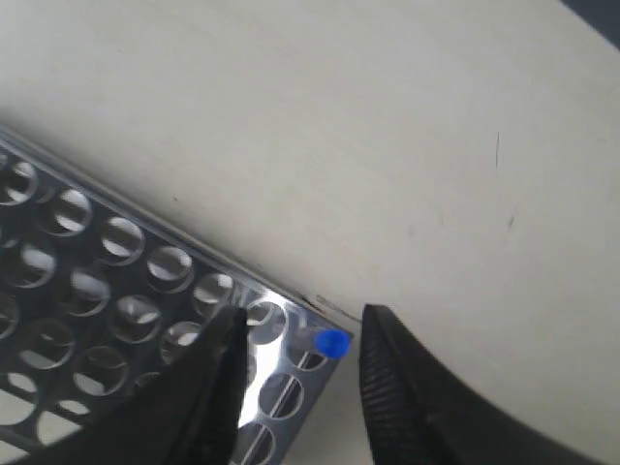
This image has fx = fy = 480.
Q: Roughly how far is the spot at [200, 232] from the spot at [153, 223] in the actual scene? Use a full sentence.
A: Between the spot at [200, 232] and the spot at [153, 223], the distance is 8.8 centimetres.
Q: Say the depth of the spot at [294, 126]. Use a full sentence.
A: Relative to the camera, the spot at [294, 126] sits at a depth of 31.9 centimetres.
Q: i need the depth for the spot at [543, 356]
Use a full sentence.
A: In this image, the depth of the spot at [543, 356] is roughly 36.5 centimetres.
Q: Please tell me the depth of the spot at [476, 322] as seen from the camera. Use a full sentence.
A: The image puts the spot at [476, 322] at a depth of 35.1 centimetres.
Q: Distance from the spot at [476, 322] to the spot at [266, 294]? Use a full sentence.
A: The straight-line distance between the spot at [266, 294] and the spot at [476, 322] is 19.2 centimetres.
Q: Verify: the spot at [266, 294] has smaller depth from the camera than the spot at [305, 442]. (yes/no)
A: yes
